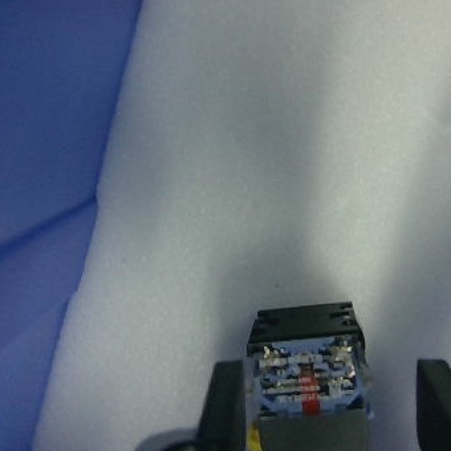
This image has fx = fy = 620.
the white foam sheet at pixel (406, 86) distance from fingertips: 0.10 m.
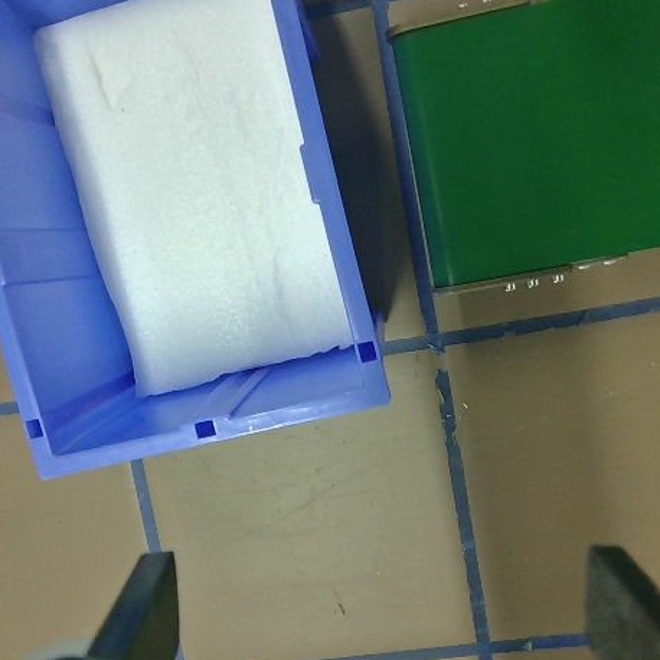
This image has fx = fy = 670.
the white foam sheet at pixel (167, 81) distance from fingertips: 0.37 m.
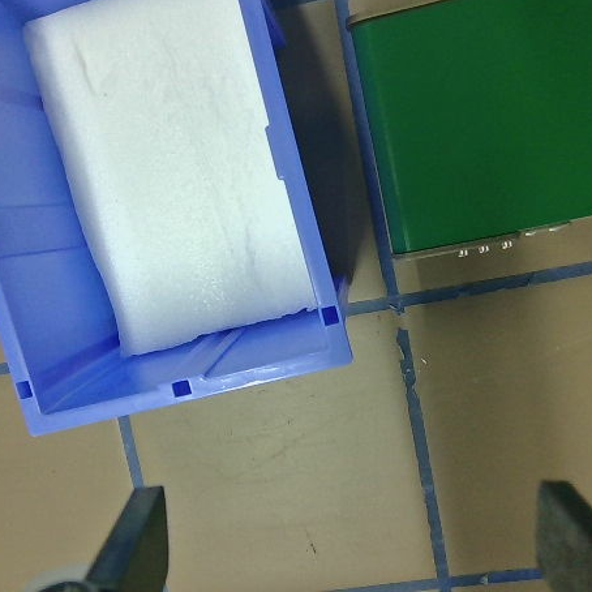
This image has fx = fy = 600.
the white foam sheet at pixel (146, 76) distance from fingertips: 0.36 m.
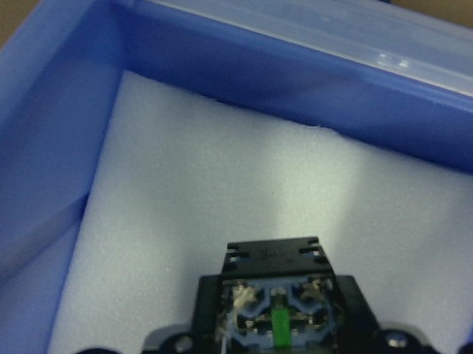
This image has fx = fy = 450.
the white foam sheet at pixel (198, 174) distance from fingertips: 0.06 m.
